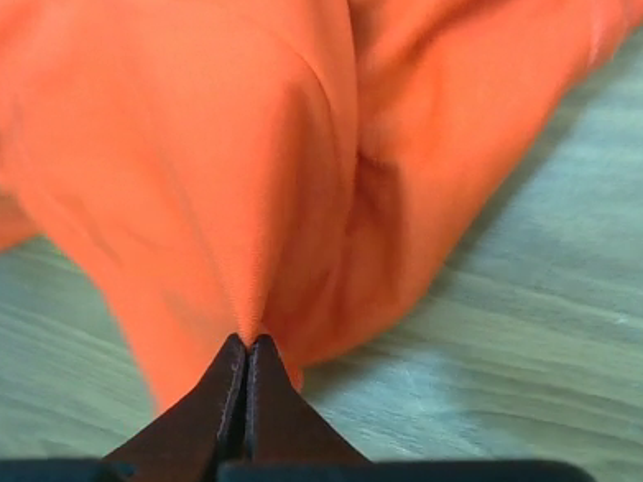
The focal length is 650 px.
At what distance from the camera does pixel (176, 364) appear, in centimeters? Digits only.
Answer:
20.7
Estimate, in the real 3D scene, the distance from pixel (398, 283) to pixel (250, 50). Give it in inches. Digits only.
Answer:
2.9
